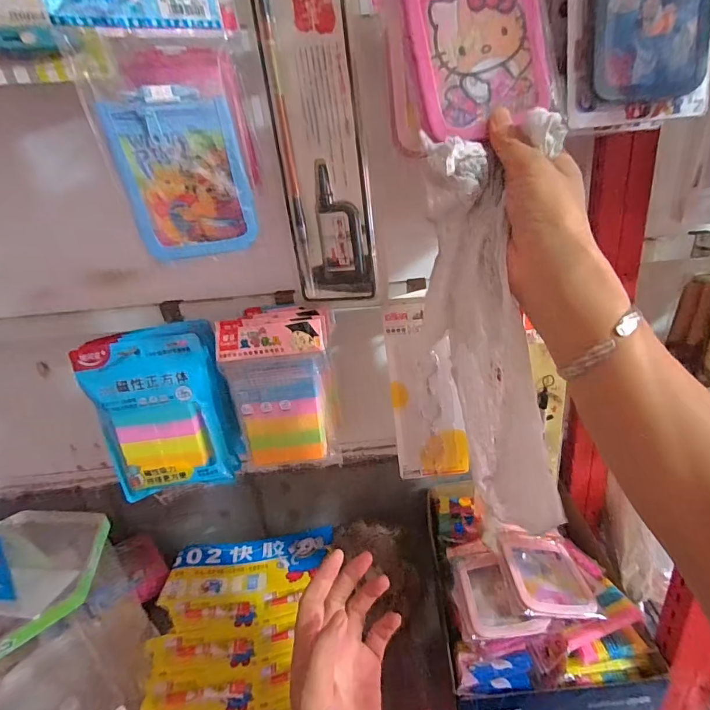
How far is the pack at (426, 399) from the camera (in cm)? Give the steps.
Edge pixels: (414, 298), (436, 477)
True span: about 21.5 cm
Span in the image = sqrt((436 - 414)^2 + (477 - 298)^2) = 180 px
Focal length: about 410 px
Depth = focal length * true span / span in the image = 410 * 21.5 / 180 = 49.0 cm
